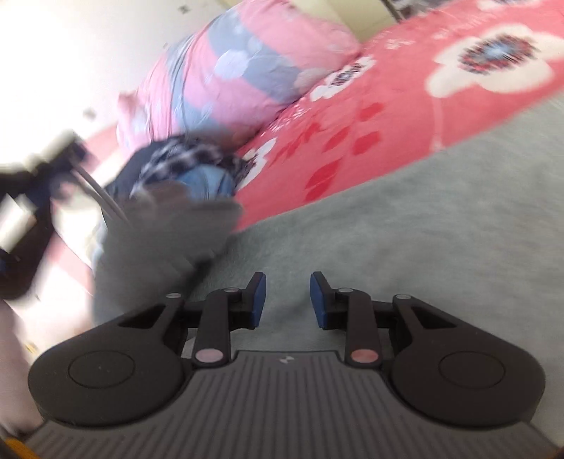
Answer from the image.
Q: Work out how far the surface at column 329, row 61 is from the surface at column 126, row 177. Report lengths in cm.
A: 72.6 centimetres
Q: Work out how far the surface at column 310, row 415 is from the surface at column 253, row 439. Report lengths in cm.
A: 1.2 centimetres
Q: Work out how far the surface at column 431, row 423 is from the surface at column 261, row 15. Report lengths in cm.
A: 102.7 centimetres
